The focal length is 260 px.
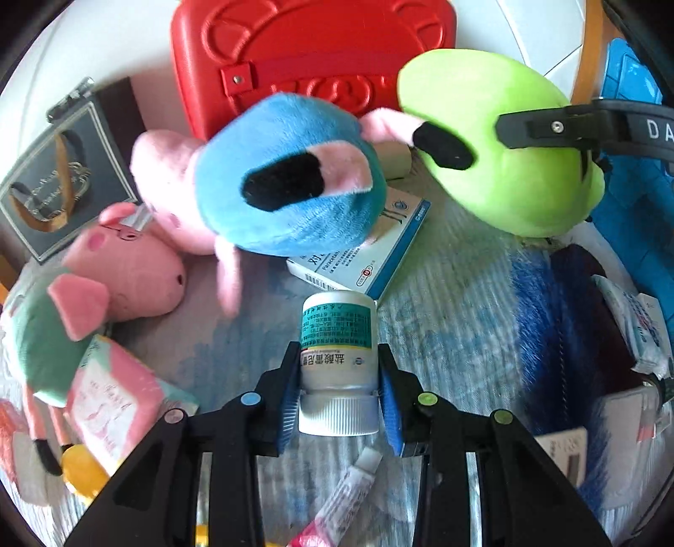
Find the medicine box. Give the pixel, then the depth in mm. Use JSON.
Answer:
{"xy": [375, 260], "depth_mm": 177}

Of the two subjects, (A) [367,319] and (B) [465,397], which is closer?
(A) [367,319]

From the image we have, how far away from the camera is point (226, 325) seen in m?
0.17

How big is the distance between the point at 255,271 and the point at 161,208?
0.302ft

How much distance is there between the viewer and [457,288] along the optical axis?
0.18 meters

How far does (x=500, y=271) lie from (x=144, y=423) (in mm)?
259

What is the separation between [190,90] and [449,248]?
0.902 ft

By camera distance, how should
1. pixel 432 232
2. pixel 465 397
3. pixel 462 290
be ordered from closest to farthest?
pixel 465 397
pixel 462 290
pixel 432 232

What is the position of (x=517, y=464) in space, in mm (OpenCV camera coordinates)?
(52, 52, 46)

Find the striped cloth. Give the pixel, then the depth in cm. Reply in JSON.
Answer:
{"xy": [455, 303], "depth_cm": 17.6}

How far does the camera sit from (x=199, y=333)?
0.551 ft

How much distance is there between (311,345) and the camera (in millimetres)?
103

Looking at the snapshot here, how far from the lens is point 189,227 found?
161 millimetres

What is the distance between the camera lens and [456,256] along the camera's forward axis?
0.20 metres

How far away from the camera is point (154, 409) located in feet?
0.34

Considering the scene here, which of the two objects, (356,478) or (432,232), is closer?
(356,478)

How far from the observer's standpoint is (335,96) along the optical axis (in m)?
0.20

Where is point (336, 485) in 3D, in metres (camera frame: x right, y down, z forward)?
(0.000, 0.111, 0.111)

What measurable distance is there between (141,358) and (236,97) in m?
0.24
